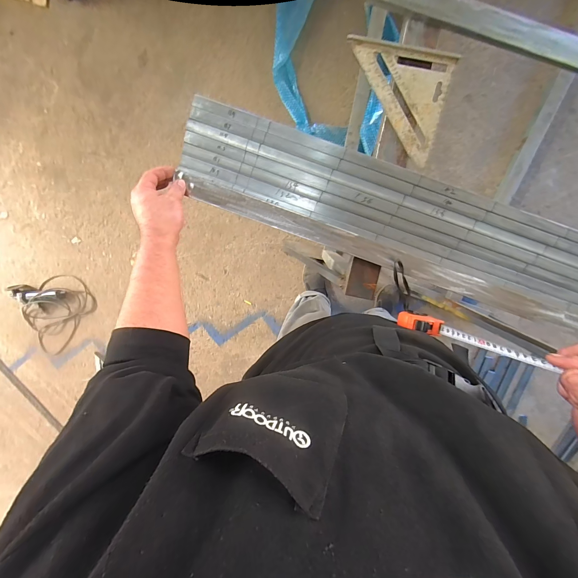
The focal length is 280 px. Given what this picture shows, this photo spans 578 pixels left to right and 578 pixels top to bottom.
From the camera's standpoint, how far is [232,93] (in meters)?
1.231

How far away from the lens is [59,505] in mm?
174

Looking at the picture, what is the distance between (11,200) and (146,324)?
5.262ft

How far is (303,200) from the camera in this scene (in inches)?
19.94

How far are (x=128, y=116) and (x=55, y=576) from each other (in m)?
1.561

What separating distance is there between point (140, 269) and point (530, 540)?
48.7 centimetres

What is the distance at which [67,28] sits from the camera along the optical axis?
118.6 cm

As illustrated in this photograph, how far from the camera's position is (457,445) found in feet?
0.769

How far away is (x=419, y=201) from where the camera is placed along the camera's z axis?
49.3cm

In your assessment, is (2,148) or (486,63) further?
(2,148)

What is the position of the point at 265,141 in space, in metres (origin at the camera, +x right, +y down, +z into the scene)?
(-0.042, -0.261, 0.487)

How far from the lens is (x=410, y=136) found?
0.483 metres

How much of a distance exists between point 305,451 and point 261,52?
147.5cm

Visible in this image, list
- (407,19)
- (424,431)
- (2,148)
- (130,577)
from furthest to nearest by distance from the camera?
1. (2,148)
2. (407,19)
3. (424,431)
4. (130,577)

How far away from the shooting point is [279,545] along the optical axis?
0.523 feet

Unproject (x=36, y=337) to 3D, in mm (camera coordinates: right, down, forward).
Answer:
(-1360, 264, 1483)

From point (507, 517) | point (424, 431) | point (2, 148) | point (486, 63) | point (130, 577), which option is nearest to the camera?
point (130, 577)

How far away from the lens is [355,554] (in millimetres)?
157

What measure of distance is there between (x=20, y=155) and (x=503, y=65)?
2.166 metres

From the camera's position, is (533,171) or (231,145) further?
(533,171)

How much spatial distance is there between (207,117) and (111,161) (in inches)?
43.59

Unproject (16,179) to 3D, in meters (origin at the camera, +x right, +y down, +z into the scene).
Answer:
(-1.321, -0.529, 1.334)

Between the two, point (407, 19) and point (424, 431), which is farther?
point (407, 19)
